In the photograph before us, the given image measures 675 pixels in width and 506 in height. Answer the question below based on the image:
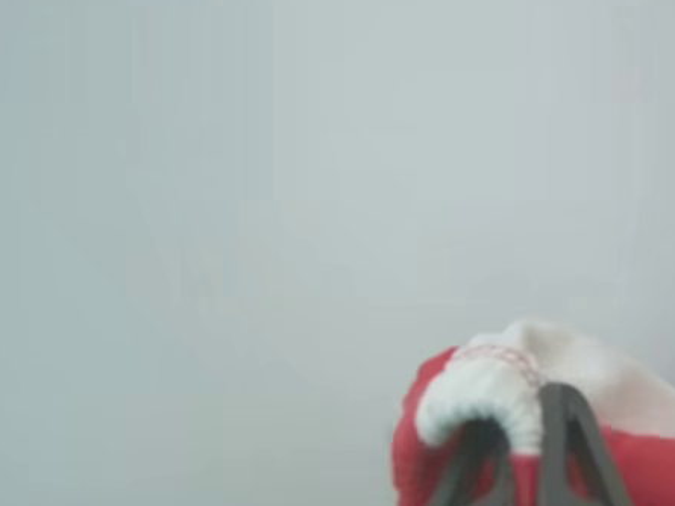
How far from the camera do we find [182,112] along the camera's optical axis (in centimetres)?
44.2

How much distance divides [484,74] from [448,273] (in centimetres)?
12.9

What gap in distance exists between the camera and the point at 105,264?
439 mm

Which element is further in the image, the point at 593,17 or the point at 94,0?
the point at 593,17

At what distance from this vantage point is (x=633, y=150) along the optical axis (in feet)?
1.756

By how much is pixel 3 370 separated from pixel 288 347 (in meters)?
0.151

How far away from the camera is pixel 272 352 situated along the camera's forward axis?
0.472 metres

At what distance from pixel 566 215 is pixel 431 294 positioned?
0.118 m

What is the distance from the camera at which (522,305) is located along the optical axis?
1.714 ft

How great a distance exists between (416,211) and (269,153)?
3.82 inches

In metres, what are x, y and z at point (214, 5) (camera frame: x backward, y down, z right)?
(-0.439, -0.128, -0.060)

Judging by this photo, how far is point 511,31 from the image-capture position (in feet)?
1.618

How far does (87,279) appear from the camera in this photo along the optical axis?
43.7 cm

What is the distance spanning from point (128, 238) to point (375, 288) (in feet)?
0.476

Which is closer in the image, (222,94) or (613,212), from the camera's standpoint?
(222,94)

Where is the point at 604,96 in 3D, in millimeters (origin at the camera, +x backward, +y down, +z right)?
(-521, -113, 188)

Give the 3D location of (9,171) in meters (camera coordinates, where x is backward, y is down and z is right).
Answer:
(-0.420, -0.037, -0.157)

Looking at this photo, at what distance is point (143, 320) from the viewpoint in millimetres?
448

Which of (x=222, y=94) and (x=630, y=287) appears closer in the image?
(x=222, y=94)

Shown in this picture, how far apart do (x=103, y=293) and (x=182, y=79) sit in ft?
0.400

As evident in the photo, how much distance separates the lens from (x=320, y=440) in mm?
491
